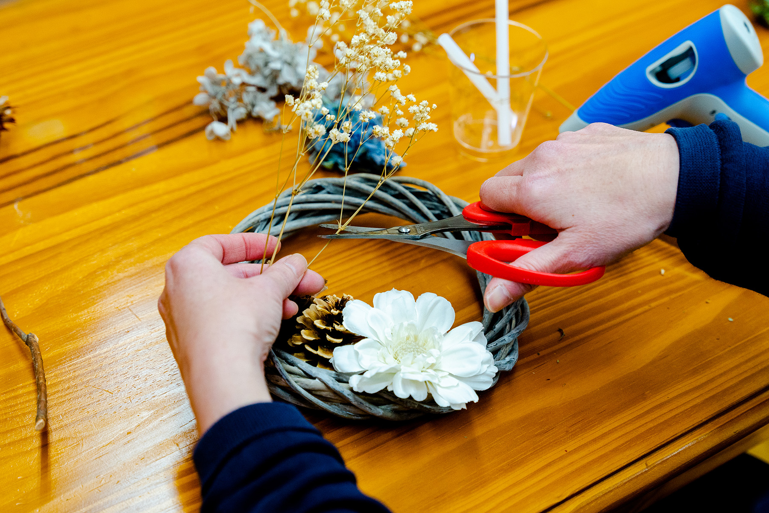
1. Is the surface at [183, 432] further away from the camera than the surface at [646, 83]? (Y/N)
N
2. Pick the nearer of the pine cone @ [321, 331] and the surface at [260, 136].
The pine cone @ [321, 331]
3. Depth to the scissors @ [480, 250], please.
Approximately 404 mm
